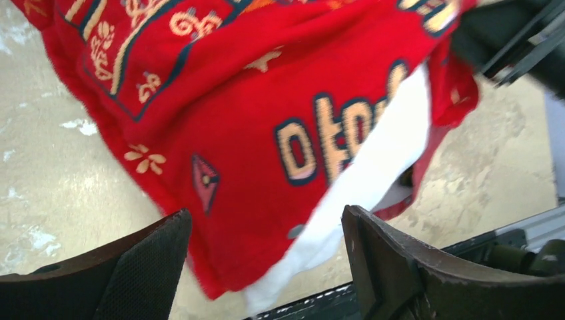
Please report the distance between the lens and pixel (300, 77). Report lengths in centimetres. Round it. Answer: 18 cm
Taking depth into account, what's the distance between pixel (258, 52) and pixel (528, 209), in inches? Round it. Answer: 26 in
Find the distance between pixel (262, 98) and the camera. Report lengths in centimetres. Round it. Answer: 18 cm
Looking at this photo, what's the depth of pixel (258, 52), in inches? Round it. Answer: 7 in
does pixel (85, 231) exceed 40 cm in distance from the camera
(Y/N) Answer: N
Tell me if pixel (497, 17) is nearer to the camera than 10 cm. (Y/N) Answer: N
